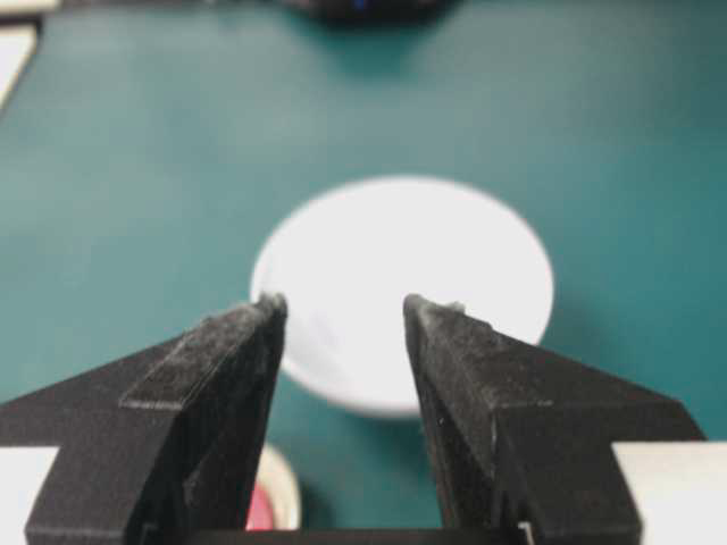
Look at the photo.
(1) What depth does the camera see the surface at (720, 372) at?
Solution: Roughly 41.0 cm from the viewpoint.
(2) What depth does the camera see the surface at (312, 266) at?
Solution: Roughly 43.1 cm from the viewpoint.
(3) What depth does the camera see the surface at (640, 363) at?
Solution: Roughly 41.7 cm from the viewpoint.
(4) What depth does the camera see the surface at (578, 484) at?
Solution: Roughly 7.6 cm from the viewpoint.
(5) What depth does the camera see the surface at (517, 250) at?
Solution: Roughly 40.1 cm from the viewpoint.
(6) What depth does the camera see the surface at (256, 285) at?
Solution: Roughly 39.4 cm from the viewpoint.
